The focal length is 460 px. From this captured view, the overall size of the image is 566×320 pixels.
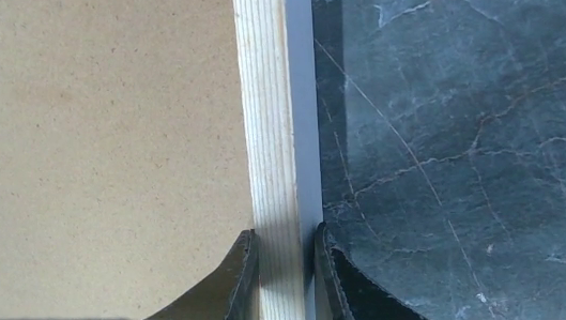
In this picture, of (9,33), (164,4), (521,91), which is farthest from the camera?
(9,33)

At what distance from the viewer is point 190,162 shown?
0.160 metres

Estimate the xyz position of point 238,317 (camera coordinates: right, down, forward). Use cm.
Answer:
(-0.8, 2.8, 8.0)

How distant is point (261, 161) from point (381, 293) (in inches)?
2.22

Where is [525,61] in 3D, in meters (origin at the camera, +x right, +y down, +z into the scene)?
(0.063, -0.025, 0.119)

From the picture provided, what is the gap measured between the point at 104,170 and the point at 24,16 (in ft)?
0.205

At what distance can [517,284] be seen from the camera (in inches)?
5.24

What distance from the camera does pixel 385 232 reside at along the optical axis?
146 millimetres

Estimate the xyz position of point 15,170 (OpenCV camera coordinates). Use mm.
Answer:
(-112, 5, 195)

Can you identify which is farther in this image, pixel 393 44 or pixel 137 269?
pixel 137 269

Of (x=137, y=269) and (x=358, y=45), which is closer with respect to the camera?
(x=358, y=45)

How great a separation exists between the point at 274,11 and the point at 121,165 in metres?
0.085

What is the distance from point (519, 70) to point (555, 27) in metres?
0.013

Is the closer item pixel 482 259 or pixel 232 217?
pixel 482 259

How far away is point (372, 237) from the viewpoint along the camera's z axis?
5.81 inches

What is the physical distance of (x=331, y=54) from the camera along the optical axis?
139 millimetres

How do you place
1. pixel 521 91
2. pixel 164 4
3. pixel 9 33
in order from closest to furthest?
1. pixel 521 91
2. pixel 164 4
3. pixel 9 33

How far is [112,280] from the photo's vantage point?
188mm

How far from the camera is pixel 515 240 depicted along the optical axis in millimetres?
130

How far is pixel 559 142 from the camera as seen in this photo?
0.395 feet

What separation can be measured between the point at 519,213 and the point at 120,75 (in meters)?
0.135

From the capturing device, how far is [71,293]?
20.0 cm

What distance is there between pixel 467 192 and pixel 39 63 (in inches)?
6.16
